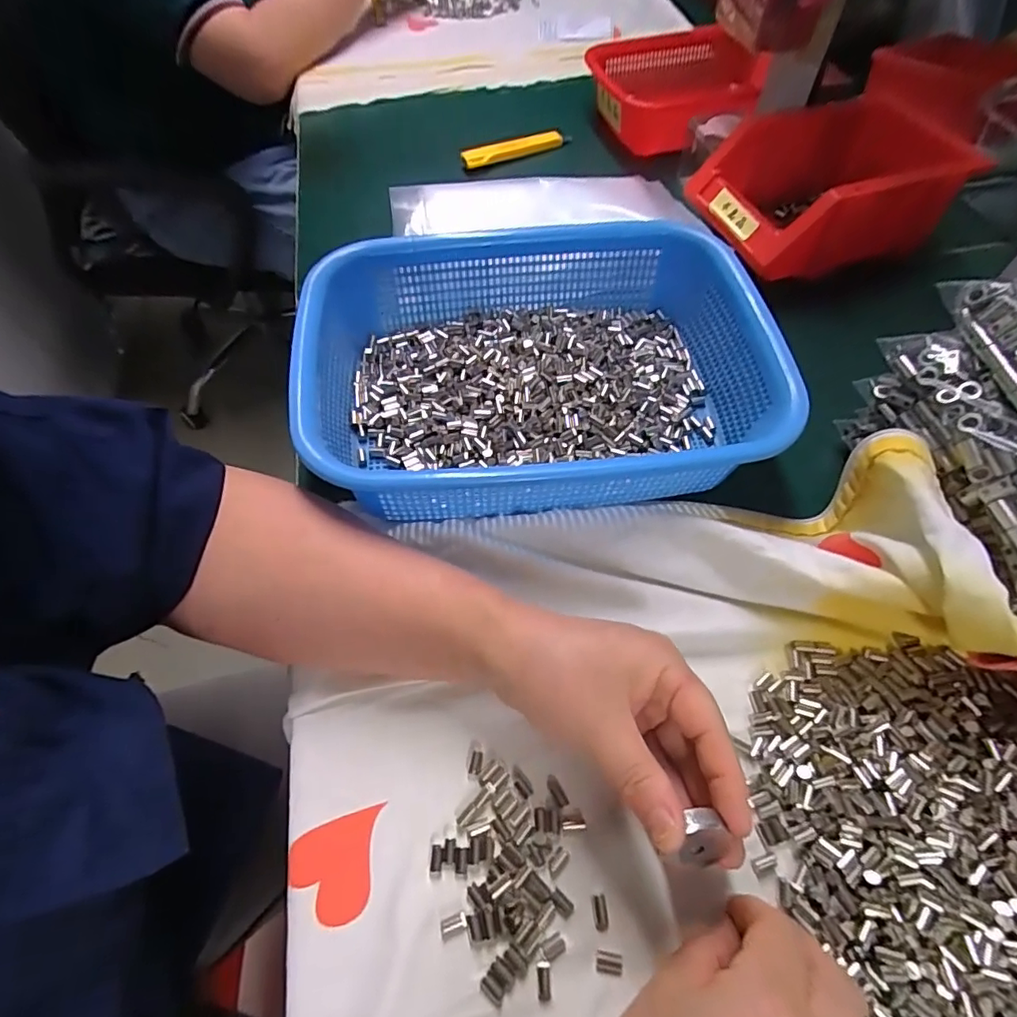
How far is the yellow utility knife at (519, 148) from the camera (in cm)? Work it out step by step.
Edge pixels: (461, 162), (563, 136)
Actual size across the line of sight ≈ 10.9 cm
Size in pixels = √((563 - 461)² + (162 - 136)²) = 105 px
Focal length ≈ 550 px
Distance = focal length · actual size / size in pixels = 550 · 10.9 / 105 = 57.1 cm
